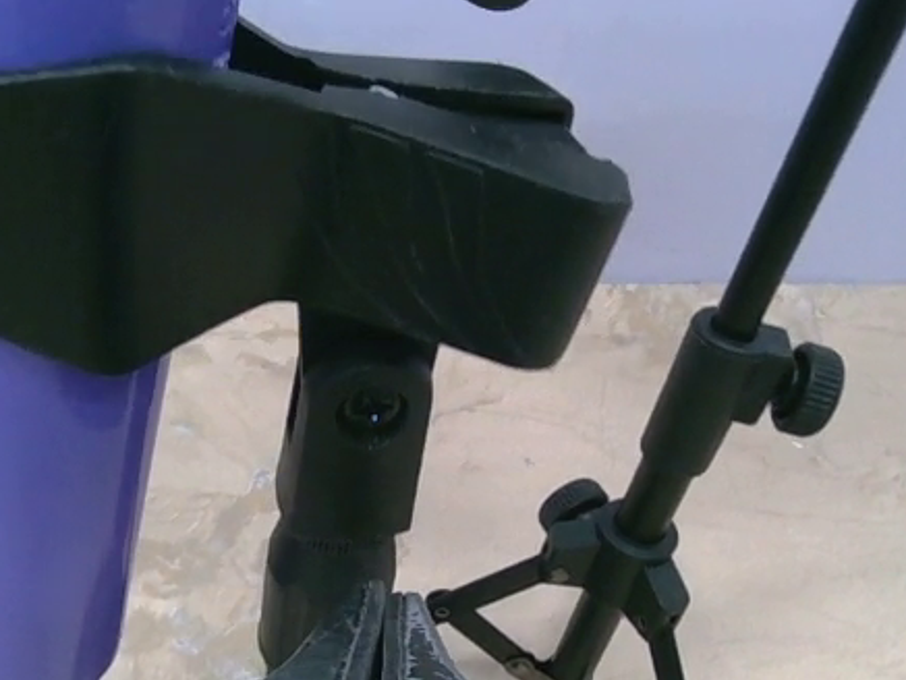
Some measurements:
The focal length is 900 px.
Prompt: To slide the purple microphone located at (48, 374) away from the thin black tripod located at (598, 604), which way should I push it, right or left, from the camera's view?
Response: left

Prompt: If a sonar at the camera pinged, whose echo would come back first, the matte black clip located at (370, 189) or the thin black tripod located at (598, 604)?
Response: the matte black clip

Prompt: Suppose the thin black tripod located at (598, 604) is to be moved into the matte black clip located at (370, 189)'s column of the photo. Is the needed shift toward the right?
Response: no

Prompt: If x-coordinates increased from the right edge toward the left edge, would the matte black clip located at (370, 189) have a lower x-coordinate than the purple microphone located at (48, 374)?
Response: yes

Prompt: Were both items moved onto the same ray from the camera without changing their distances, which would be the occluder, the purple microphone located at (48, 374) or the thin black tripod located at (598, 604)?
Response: the purple microphone

